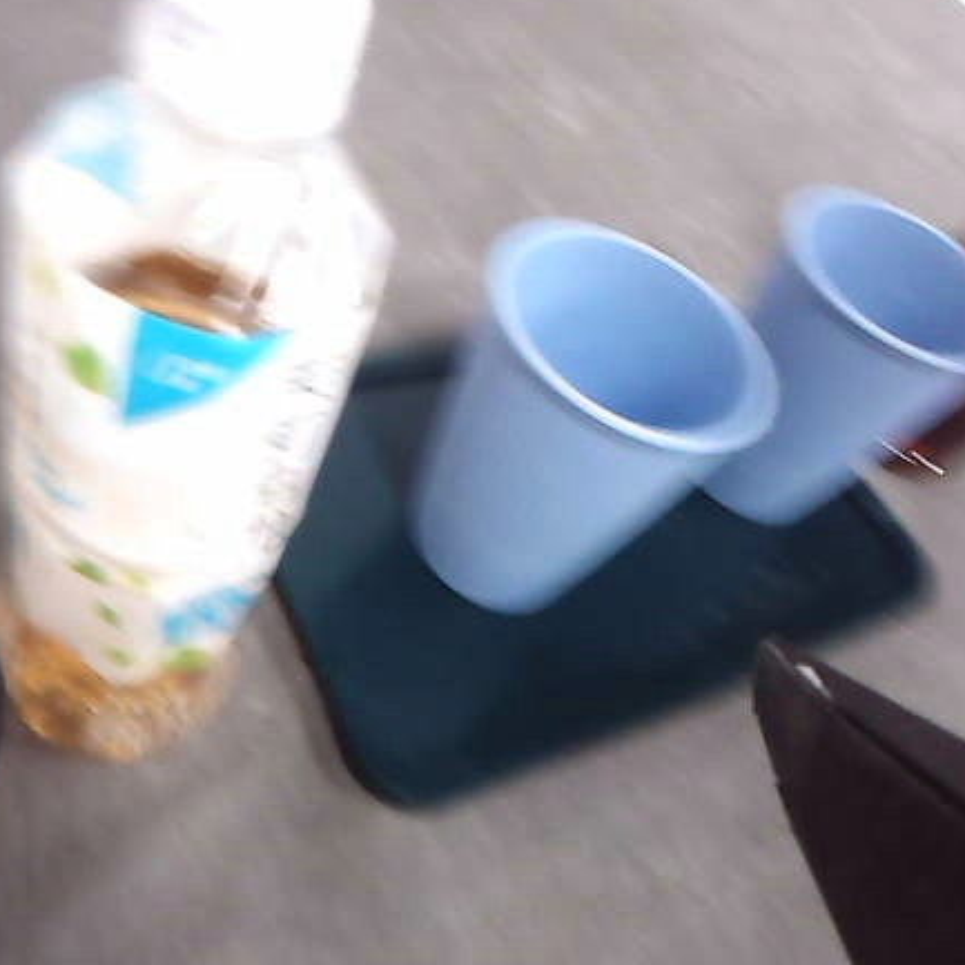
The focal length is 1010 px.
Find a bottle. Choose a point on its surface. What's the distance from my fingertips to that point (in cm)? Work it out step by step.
Where the fingertips would meet: pixel (390, 674), depth ≈ 12.3 cm
Bottle: pixel (199, 241), depth ≈ 15.3 cm
Ahead = object depth − fingertip depth = 15.3 − 12.3 = 3.0 cm
Right of the fingertips ≈ -2.9 cm
Down from the fingertips ≈ -5.8 cm
Distance = √(ahead² + right² + down²) = √(3.0² + (-2.9)² + (-5.8)²) = 7.1 cm
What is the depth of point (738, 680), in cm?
34.8
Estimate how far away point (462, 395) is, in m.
0.298
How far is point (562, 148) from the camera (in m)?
0.534
